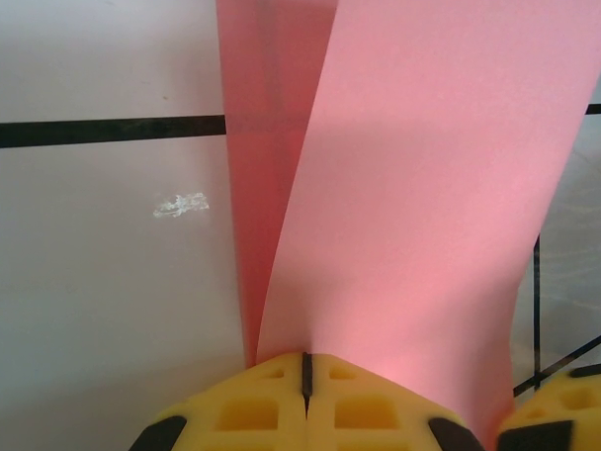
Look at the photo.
### Does the spot at pixel (x=425, y=370) lie beyond 0.08 metres of the camera? Answer yes or no.
yes

### Camera-to-spot at pixel (x=435, y=154) range (m)? Leave out the unit.
0.102

### How far is the paper seen at (x=422, y=189) to the spot at pixel (x=425, y=370) (m)? Leave out the unit.
0.054

### Q: distance between the spot at pixel (x=79, y=122) and the spot at pixel (x=525, y=279) (m)? Leave out the unit.
0.144

### How far does the paper seen at (x=422, y=189) lie from the point of view of this shot (m)? Leave out the unit.
0.102

### Which is the closer of the two, the spot at pixel (x=79, y=122) or the spot at pixel (x=418, y=248)?
spot at pixel (x=79, y=122)

### Which of the spot at pixel (x=386, y=224) and the spot at pixel (x=525, y=279) is at the greater distance from the camera?
spot at pixel (x=525, y=279)

### please estimate depth for the spot at pixel (x=485, y=114)
Report lengths in m. Leave out the unit.
0.108

